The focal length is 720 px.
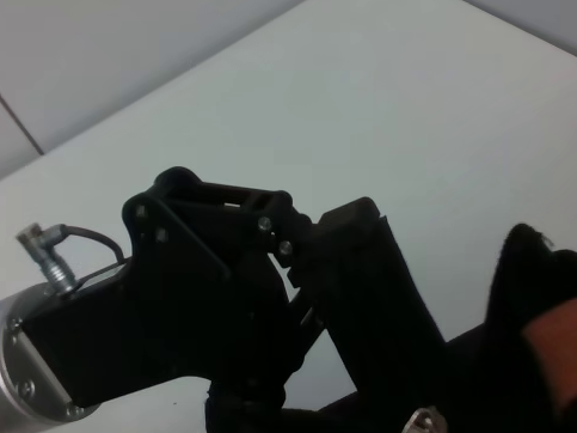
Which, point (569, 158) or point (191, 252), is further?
point (569, 158)

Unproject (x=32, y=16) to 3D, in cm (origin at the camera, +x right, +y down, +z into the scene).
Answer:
(-23.1, -18.1, 65.6)

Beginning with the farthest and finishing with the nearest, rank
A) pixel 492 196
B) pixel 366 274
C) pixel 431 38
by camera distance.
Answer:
pixel 431 38, pixel 492 196, pixel 366 274

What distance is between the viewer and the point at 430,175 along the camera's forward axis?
0.534m

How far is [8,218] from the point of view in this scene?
654 millimetres

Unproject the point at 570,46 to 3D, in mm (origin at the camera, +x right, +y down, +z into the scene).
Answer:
(231, -140, 598)

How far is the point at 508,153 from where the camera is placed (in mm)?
525

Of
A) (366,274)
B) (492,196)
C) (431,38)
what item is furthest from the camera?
(431,38)

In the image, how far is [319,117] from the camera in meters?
0.620

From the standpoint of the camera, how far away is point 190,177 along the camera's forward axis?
0.252 meters

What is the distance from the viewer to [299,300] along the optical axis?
0.247 metres

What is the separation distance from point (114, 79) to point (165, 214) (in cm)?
53.1

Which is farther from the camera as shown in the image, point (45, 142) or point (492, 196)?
point (45, 142)

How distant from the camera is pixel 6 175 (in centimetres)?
72.8

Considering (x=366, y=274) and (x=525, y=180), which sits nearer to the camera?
(x=366, y=274)

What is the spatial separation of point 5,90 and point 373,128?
351 mm

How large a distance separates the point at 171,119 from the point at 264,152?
0.409 feet

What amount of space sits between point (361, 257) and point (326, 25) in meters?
0.531

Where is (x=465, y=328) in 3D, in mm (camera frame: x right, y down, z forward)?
(106, 67, 439)

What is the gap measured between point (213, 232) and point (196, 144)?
42.2 centimetres

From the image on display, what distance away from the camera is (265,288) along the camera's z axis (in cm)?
24.3

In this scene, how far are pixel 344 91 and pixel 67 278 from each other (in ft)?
1.338

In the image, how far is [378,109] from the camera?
604 millimetres
